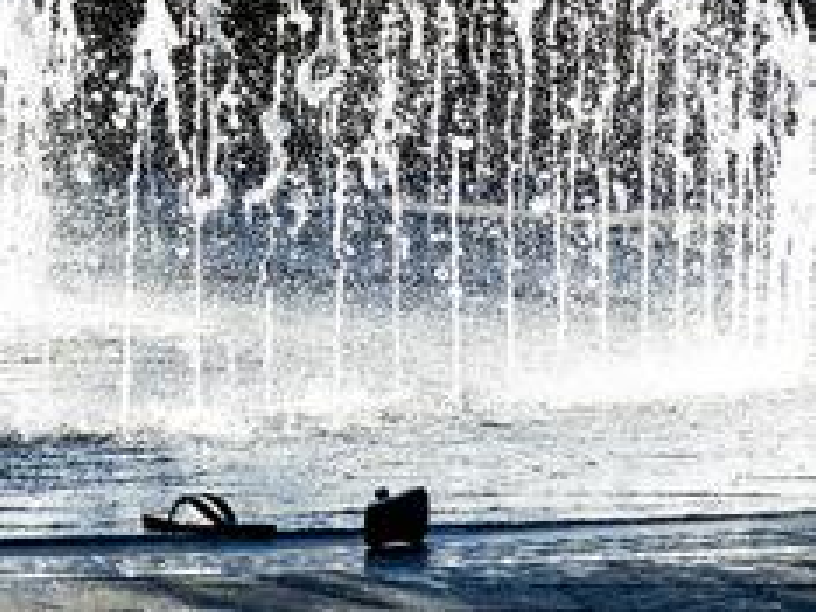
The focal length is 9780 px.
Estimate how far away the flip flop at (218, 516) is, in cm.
1665.6
